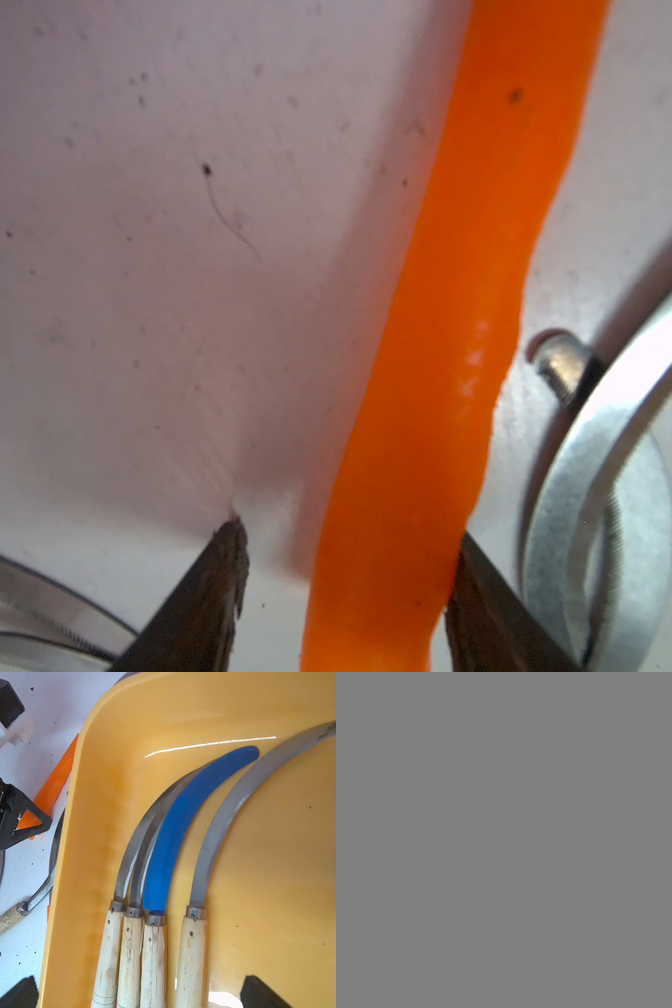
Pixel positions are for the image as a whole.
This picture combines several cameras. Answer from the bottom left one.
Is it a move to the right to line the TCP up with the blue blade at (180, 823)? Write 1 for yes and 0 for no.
1
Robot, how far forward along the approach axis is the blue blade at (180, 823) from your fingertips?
Approx. 0.137 m.
